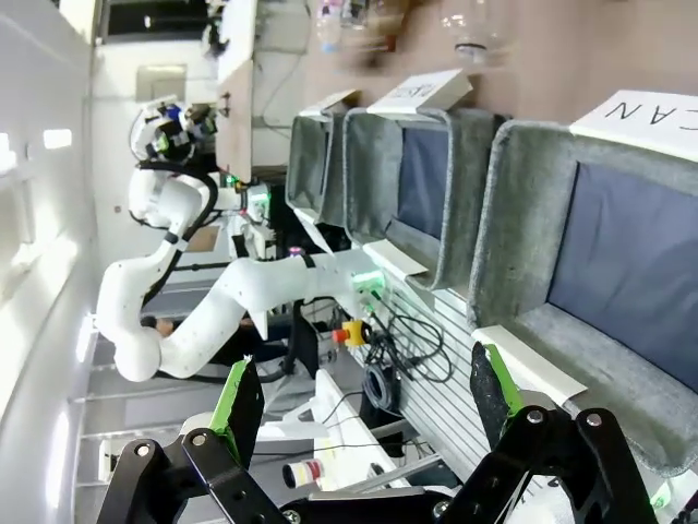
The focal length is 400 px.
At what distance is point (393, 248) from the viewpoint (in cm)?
60.9

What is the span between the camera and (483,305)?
406 mm

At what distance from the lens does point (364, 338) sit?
3.764 ft

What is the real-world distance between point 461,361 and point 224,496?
2.554 feet

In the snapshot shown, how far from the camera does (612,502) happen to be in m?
0.062

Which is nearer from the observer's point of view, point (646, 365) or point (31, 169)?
point (646, 365)

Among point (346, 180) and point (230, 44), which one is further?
point (230, 44)

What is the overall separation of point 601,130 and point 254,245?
2073 mm

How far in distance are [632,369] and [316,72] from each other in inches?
37.82

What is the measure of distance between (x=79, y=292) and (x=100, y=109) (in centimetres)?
234.3

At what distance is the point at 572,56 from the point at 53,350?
4.083 metres

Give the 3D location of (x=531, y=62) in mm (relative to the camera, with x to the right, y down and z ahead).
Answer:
(209, -243, 390)

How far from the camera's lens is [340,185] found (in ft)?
2.315

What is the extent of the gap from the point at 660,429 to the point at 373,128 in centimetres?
58.7

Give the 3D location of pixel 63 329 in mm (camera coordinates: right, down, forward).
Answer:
(-2944, 605, 3221)

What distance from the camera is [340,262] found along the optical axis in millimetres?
1025

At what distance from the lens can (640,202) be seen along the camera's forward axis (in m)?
0.298

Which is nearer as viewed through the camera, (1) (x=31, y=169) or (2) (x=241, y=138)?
(2) (x=241, y=138)

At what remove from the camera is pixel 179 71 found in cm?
439.7

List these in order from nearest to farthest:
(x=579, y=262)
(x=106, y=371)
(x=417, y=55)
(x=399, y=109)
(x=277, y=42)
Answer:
(x=579, y=262), (x=399, y=109), (x=417, y=55), (x=277, y=42), (x=106, y=371)

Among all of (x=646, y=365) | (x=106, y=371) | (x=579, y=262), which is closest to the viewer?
(x=646, y=365)

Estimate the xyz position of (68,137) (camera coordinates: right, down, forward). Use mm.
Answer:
(-3364, -1555, 3605)

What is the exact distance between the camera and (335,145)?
0.682 metres
